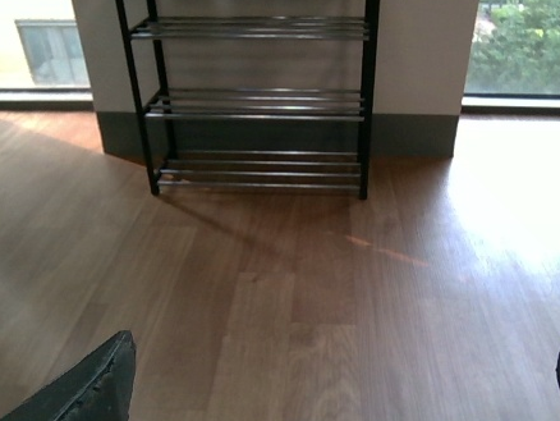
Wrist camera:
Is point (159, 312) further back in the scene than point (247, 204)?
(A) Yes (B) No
B

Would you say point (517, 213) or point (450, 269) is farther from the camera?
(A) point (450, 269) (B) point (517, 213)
B

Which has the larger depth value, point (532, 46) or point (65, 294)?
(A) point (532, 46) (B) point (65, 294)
A

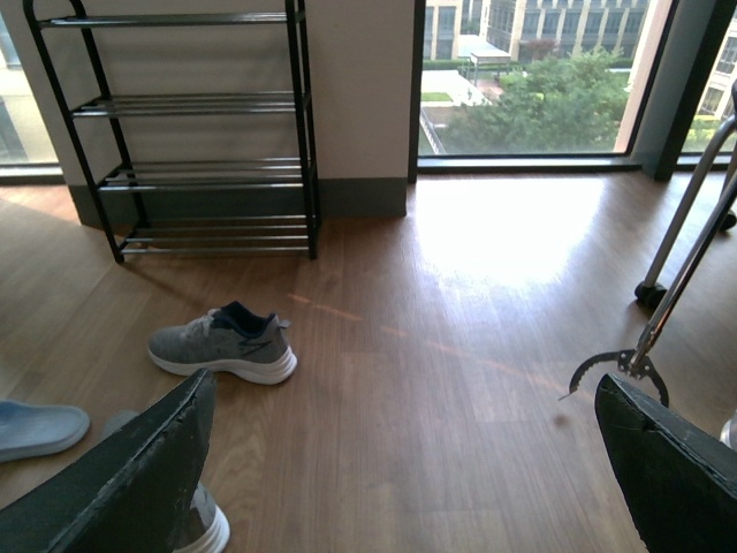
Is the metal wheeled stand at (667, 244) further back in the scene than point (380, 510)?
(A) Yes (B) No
A

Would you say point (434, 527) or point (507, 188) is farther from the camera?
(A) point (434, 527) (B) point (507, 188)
B

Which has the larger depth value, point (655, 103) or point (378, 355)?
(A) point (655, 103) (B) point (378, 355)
A

